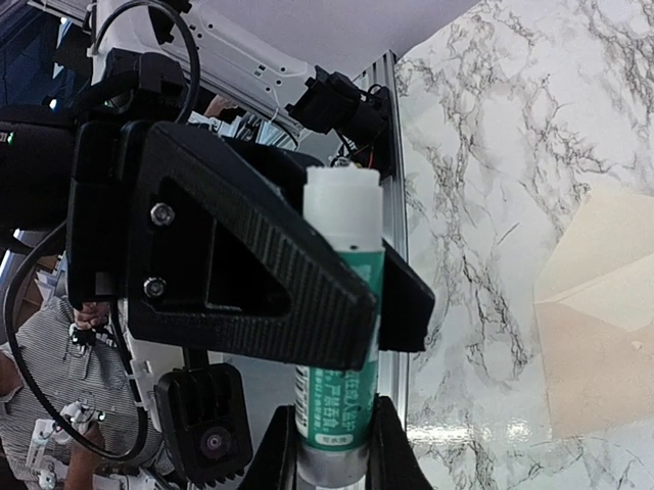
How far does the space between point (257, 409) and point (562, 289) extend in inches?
18.37

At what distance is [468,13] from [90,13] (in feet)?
1.771

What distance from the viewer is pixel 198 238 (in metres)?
0.096

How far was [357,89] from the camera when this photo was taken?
18.36 inches

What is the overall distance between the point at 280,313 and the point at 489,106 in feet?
1.317

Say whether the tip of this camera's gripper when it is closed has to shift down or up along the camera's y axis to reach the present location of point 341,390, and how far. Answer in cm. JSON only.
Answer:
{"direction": "up", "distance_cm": 1.9}

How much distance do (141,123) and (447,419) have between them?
0.310 metres

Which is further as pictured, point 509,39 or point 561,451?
point 509,39

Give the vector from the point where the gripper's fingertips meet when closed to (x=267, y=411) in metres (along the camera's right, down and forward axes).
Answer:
(-0.079, 0.206, 0.399)

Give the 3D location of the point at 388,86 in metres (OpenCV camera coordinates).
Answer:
(0.123, -0.274, 0.568)

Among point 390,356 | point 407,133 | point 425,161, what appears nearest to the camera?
point 390,356

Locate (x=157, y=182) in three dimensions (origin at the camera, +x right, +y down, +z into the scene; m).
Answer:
(-0.042, -0.016, 0.085)

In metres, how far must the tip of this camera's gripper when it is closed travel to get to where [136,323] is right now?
0.062

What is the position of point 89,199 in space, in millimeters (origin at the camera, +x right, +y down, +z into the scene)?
(-73, -14, 96)

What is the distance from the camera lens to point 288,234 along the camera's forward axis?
6.7 cm

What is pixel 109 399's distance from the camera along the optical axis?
0.751 meters

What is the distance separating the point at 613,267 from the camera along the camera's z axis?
201 mm

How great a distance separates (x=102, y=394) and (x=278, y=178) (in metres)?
0.930

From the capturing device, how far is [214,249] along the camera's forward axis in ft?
0.324

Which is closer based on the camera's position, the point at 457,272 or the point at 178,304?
the point at 178,304

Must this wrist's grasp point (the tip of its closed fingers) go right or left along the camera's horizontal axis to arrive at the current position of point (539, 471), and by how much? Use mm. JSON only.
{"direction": "right", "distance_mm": 162}

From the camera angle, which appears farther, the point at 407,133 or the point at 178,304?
the point at 407,133

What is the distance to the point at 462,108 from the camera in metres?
0.400

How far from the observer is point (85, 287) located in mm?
100

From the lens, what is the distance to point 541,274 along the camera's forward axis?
0.833ft

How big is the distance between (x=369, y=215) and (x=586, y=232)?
0.260 metres

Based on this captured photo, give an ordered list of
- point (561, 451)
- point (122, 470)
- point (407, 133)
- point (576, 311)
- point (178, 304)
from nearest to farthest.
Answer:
point (178, 304) → point (561, 451) → point (576, 311) → point (407, 133) → point (122, 470)
